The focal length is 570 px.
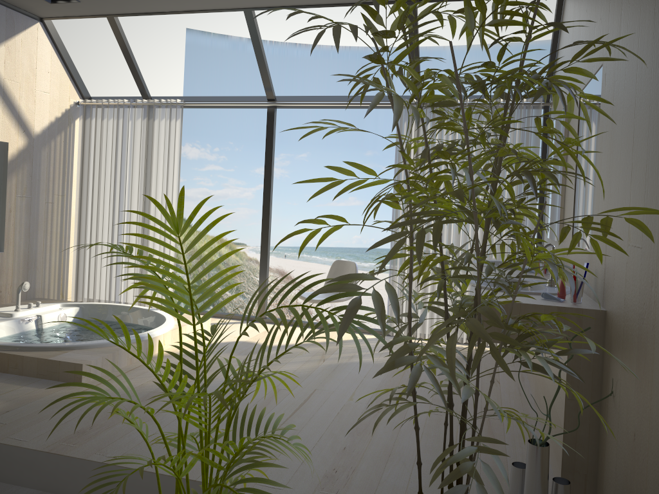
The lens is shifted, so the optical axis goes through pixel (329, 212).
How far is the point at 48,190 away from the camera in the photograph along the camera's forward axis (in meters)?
5.51

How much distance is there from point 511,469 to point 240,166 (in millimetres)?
13557

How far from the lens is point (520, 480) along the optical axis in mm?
2246

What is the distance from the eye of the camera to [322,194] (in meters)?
15.6

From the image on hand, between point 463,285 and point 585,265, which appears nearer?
point 463,285

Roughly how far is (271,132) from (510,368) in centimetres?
294

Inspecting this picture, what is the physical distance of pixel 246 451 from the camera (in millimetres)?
1448

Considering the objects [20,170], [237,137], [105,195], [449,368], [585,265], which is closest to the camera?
[449,368]

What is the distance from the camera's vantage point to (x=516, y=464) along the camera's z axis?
2.31 meters

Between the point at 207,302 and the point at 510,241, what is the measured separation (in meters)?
3.75

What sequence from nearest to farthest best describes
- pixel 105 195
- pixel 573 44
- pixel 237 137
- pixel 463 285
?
pixel 573 44, pixel 463 285, pixel 105 195, pixel 237 137

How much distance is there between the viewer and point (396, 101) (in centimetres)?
111

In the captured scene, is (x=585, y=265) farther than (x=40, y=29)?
No

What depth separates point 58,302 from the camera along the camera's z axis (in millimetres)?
5248

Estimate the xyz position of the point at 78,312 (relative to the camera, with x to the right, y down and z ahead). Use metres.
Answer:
(-2.24, 0.89, 5.07)

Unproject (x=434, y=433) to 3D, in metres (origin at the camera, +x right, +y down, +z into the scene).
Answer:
(0.54, 1.13, 2.92)

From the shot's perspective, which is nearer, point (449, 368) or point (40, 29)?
point (449, 368)

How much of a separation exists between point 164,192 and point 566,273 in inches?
191

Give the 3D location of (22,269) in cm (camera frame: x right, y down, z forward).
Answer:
(-283, 52, 524)

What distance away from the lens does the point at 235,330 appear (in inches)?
197

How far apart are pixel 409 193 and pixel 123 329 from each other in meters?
0.74

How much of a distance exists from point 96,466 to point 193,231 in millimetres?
1647

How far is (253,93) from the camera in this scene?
15315 mm
